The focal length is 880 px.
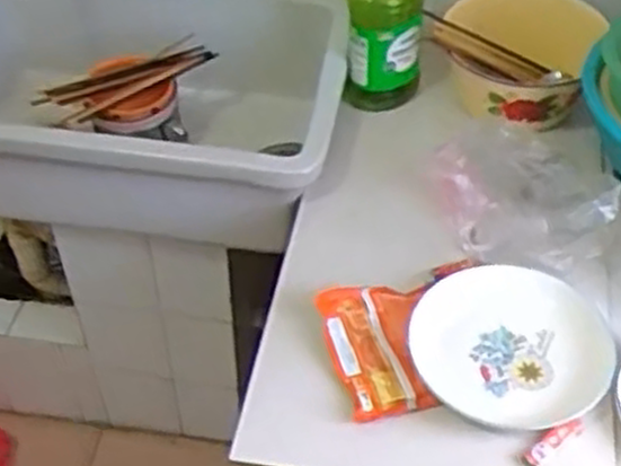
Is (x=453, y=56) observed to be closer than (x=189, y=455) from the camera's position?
Yes

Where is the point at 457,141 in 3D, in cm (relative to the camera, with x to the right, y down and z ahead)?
(18.7, -11.6, 112.5)

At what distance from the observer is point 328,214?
1.141 metres

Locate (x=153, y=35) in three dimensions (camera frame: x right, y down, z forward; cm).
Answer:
(-25.5, -32.1, 146.7)

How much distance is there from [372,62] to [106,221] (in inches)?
16.92

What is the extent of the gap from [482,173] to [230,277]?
435 millimetres

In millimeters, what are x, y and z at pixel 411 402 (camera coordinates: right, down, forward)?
(108, 179, 923)

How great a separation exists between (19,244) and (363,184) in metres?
0.765

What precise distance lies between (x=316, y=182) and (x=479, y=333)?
0.311 m

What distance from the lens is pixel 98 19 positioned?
145.9 centimetres

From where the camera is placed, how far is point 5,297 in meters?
1.571

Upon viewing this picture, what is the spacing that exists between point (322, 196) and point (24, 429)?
0.852 m

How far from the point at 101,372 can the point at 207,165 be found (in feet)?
1.978

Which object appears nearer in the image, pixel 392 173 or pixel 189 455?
pixel 392 173

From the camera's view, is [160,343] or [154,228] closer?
[154,228]

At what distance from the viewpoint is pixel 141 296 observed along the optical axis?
1.394m

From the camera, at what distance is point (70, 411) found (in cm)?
164.6

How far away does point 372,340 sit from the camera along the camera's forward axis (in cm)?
98.5

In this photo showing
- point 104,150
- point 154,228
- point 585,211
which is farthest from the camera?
point 154,228

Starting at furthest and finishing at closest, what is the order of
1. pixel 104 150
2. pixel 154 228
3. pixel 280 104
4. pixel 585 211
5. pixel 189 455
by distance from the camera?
pixel 189 455
pixel 280 104
pixel 154 228
pixel 104 150
pixel 585 211

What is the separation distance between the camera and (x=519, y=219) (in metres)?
1.030

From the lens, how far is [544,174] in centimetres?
112.4

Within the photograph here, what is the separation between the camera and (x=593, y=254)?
1.021 m
